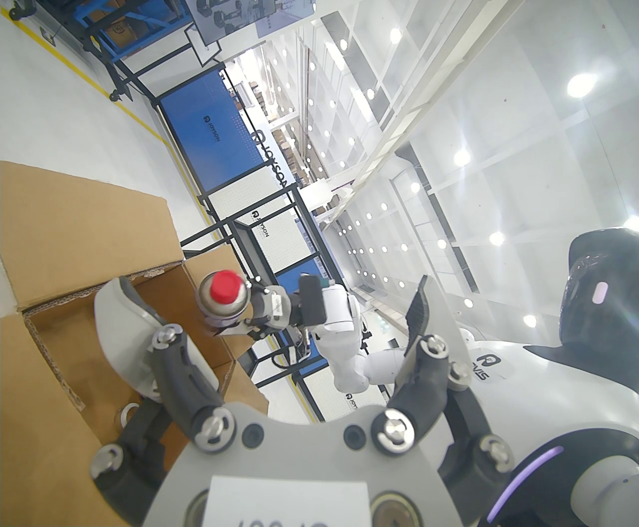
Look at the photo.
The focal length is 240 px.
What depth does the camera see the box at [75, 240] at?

0.22 meters

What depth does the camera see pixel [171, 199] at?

2.41 meters

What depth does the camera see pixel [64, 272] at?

0.20 meters

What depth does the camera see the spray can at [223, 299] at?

0.27 meters

